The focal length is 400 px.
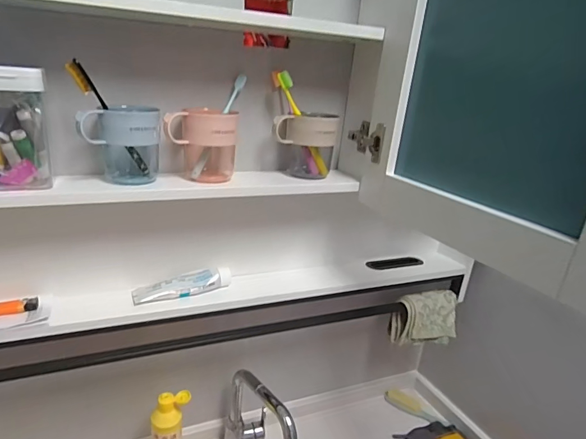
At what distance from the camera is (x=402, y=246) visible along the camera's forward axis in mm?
914

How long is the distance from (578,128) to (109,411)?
35.53 inches

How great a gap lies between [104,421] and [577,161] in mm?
897

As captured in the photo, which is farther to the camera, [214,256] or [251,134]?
[214,256]

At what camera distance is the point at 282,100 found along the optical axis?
2.239ft

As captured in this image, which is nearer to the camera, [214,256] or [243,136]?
[243,136]

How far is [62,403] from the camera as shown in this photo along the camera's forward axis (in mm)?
750

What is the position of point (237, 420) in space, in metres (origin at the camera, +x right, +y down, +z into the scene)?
(-0.117, 0.411, 0.795)

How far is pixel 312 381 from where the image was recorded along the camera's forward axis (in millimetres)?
1073

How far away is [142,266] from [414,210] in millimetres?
494

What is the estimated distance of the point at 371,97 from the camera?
2.151 ft

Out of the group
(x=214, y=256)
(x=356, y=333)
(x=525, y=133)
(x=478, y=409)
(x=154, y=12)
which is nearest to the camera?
(x=525, y=133)

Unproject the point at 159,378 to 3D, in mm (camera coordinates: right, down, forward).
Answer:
(-295, 347, 833)

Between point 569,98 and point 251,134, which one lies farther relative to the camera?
point 251,134

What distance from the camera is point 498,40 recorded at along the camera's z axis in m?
0.516

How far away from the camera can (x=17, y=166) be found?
0.474m

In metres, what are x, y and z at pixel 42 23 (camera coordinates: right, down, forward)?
(-0.347, -0.269, 0.525)

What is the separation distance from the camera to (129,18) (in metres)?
0.566

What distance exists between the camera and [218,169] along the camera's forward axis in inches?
24.69

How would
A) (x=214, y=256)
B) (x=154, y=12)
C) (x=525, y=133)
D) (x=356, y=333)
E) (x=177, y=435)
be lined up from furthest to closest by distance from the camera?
(x=356, y=333) → (x=214, y=256) → (x=177, y=435) → (x=154, y=12) → (x=525, y=133)

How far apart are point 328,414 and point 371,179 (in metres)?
0.638

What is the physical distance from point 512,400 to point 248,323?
55.7 centimetres

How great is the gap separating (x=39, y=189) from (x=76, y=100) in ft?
0.470
